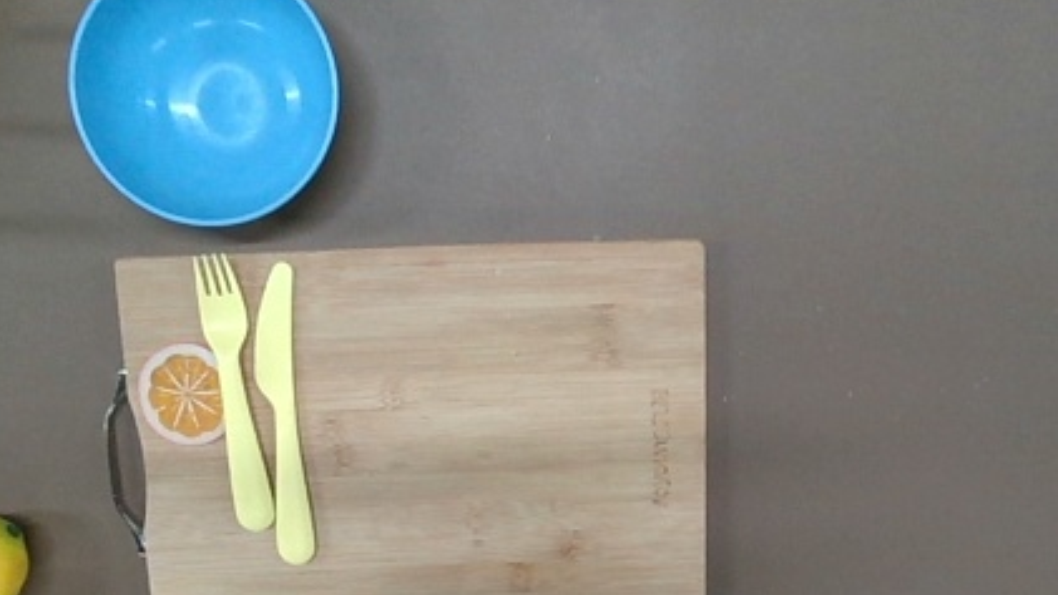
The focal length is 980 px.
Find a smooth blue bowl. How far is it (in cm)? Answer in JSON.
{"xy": [199, 58], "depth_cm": 51.6}
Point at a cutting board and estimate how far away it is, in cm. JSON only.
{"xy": [501, 397], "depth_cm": 55.4}
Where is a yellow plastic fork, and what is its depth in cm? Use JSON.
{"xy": [222, 305], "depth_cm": 53.7}
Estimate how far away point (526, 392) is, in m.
0.553
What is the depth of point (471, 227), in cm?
55.1
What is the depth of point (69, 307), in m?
0.554
